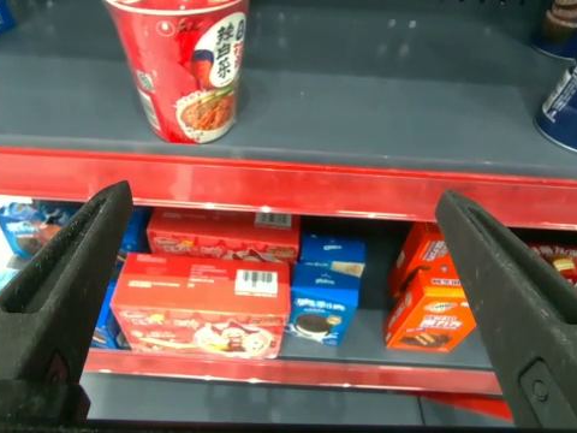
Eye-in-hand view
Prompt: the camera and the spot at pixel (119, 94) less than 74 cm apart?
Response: Yes

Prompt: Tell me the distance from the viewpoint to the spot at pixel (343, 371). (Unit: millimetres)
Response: 642 mm

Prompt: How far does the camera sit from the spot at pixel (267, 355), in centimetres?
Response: 59.7 cm

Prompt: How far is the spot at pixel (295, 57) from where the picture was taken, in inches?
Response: 15.8 in

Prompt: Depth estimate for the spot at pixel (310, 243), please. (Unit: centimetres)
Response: 60.0 cm

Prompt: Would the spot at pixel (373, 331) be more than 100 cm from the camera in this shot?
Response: No

